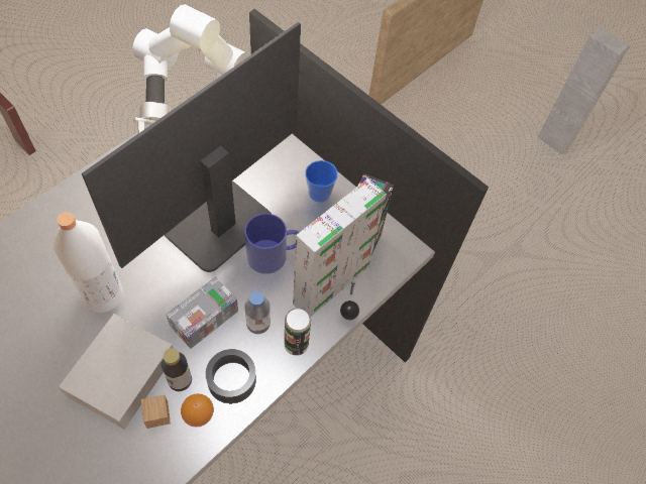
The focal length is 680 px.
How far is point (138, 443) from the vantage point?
4.427 ft

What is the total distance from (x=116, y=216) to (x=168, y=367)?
1.003 feet

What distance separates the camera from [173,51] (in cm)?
152.0

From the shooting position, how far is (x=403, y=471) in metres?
2.26

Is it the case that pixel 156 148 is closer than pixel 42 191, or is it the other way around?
pixel 156 148

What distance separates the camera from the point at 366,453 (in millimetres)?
2283

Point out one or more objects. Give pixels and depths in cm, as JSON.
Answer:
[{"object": "bottle", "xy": [257, 313], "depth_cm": 140.1}, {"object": "block", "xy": [155, 411], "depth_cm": 133.6}, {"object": "mug", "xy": [266, 236], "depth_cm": 158.6}]

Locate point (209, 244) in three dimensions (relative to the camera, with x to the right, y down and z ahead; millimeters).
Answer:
(-263, 6, 1577)

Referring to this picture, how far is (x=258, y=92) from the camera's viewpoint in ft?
4.51

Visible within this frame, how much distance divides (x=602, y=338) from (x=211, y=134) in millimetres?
1842

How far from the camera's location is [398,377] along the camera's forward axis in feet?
7.95

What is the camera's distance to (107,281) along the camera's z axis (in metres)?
1.40

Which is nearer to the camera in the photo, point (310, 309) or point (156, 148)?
point (156, 148)

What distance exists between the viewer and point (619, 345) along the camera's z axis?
2.54m

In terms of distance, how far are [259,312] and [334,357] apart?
109.6 cm

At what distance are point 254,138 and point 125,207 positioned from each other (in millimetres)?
345

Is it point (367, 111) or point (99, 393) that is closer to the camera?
point (99, 393)

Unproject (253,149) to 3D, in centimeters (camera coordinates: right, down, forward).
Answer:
(-15.3, -20.4, 150.8)
